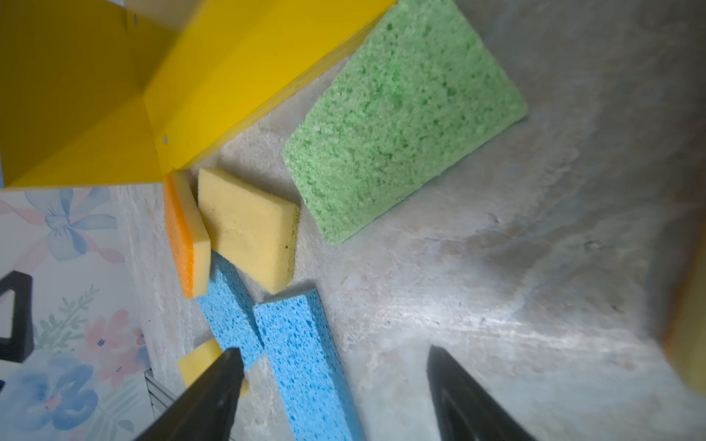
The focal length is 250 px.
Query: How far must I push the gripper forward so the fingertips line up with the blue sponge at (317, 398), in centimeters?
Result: 5.2 cm.
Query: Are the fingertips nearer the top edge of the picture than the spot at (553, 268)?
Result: No.
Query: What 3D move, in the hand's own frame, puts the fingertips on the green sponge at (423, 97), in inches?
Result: Right: 1.6 in, up: 3.3 in, forward: 2.4 in.
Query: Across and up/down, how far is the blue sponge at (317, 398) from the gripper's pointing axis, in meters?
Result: Left: 0.011 m, down: 0.117 m.
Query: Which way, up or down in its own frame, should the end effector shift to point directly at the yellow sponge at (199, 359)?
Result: Down.
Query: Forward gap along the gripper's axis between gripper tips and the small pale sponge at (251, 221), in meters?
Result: 0.114 m.
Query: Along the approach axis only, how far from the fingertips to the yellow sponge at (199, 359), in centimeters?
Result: 13.1 cm.
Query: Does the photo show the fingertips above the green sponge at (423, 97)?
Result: No.
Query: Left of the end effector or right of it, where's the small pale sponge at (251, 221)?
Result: Left.
